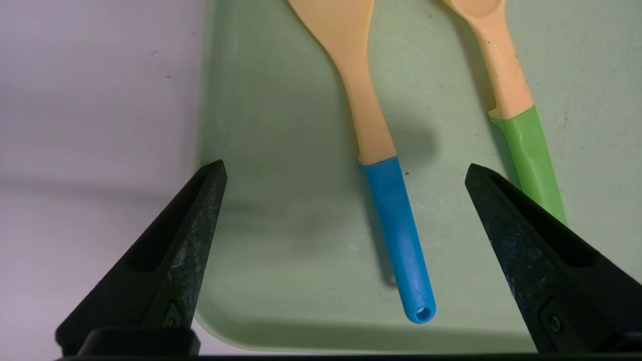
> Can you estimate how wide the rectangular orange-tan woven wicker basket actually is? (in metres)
not in the image
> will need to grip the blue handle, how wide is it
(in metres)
0.014
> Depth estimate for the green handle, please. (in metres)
0.137
